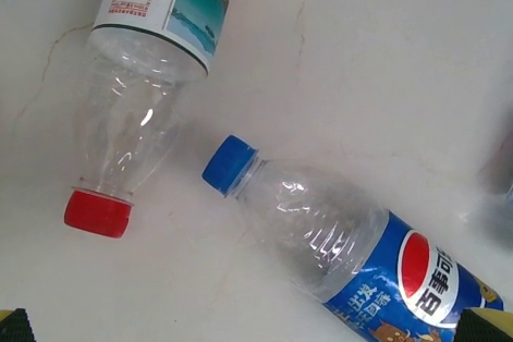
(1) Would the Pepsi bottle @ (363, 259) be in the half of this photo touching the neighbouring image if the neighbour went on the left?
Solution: no
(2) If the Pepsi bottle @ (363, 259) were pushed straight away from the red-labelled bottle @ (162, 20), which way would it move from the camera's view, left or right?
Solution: right
